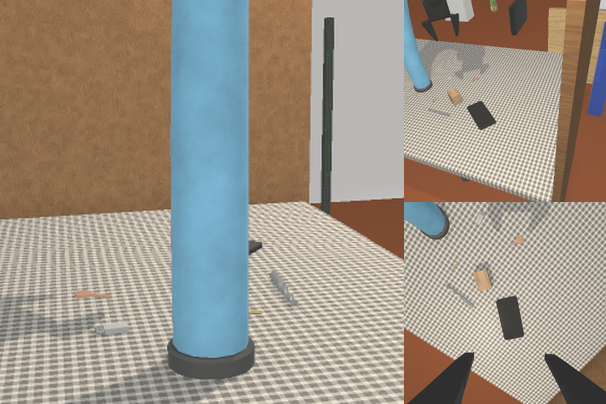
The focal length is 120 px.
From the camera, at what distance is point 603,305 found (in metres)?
0.462

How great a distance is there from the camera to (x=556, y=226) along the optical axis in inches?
15.81

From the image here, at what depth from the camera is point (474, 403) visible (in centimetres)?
157.7

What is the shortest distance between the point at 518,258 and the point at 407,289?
1.264 feet

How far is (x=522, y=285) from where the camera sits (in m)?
0.426

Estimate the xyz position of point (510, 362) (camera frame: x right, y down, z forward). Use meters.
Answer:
(0.020, 0.229, 0.476)

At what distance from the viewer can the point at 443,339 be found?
439 mm

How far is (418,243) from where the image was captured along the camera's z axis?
1.234 ft

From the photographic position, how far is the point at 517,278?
0.421 metres

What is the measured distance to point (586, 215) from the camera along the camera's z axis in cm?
40.3

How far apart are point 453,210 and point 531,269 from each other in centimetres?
29.9

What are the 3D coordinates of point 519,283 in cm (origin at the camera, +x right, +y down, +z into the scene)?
(4.7, -6.6, 42.4)

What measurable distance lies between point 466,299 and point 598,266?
0.450 metres

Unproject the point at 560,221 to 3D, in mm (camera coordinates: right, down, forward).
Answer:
(167, -249, 400)

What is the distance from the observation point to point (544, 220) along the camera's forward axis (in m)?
0.396
